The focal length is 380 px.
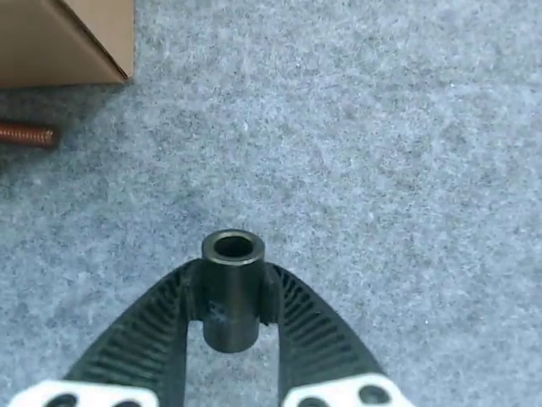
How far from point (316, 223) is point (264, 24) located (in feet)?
0.260

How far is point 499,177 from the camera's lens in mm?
140

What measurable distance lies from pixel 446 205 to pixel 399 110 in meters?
0.039

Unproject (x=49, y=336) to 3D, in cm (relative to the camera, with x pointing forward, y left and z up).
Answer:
(14.0, 8.3, -4.8)

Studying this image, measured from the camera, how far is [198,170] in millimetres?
143

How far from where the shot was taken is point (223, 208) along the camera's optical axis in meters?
0.141

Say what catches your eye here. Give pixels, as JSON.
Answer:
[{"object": "sleeve", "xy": [233, 297]}]

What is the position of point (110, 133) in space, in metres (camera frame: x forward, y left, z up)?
(0.147, 0.064, 0.027)

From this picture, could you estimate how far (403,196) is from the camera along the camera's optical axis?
0.140m

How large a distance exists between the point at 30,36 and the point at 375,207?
12.5 cm

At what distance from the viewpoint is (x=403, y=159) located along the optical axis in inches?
5.57

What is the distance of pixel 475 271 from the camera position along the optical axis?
0.137 m

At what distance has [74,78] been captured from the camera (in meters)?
0.145

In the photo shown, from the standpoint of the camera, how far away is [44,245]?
14.3cm

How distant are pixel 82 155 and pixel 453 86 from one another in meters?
0.143
